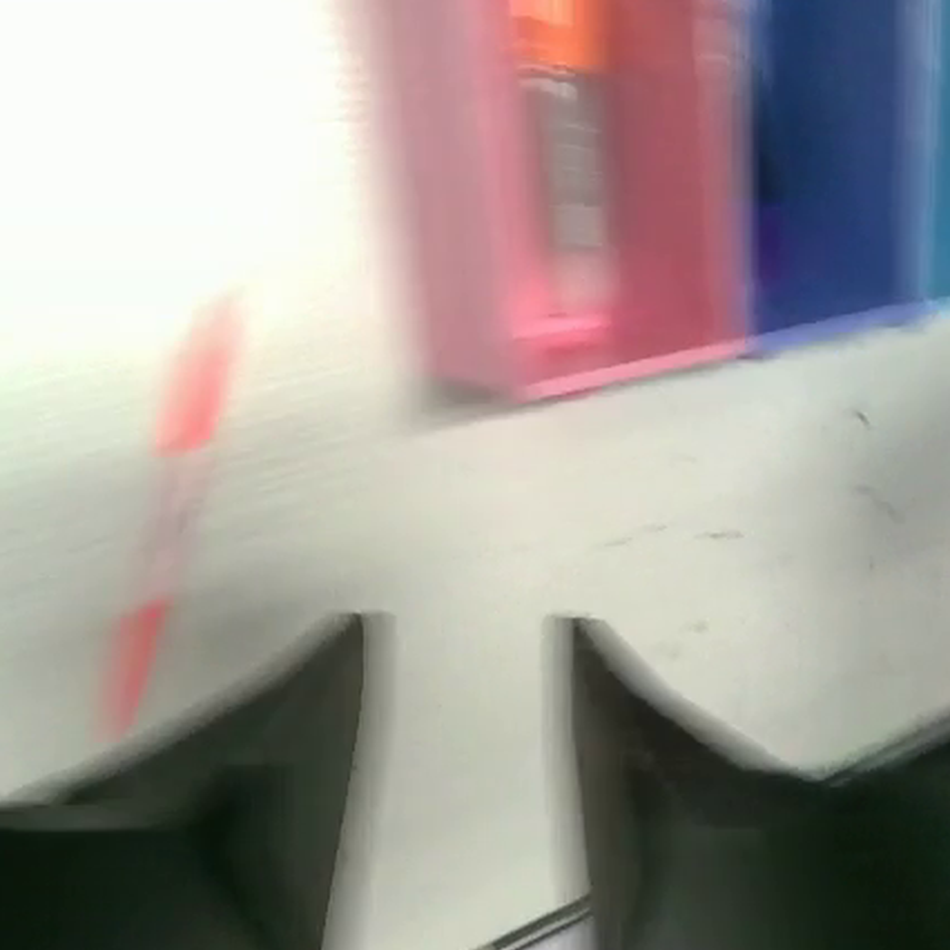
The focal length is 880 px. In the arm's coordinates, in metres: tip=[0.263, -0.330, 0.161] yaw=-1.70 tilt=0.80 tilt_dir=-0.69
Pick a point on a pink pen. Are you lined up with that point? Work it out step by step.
Pink pen: at (168, 507)
Spot straight below the gripper: (260, 496)
Gap right in the picture ≈ -0.027 m
Gap up in the picture ≈ -0.001 m
Picture right, in the arm's axes = (cos(yaw), sin(yaw)) = (cos(-1.70), sin(-1.70)) = (-0.129, -0.992)
Picture up, in the arm's axes = (-sin(yaw), cos(yaw)) = (0.992, -0.129)
Move = gap right × picture right + gap up × picture up = -0.027 × (-0.129, -0.992) + (-0.001) × (0.992, -0.129) = (0.002, 0.027) m
Goal = tip + move = (0.263, -0.330) + (0.002, 0.027) = (0.265, -0.303) m
Distance to move = √(0.002² + 0.027²) = 0.027 m
Lined up (within 0.02 m)? 0.027 ≥ 0.02, so no
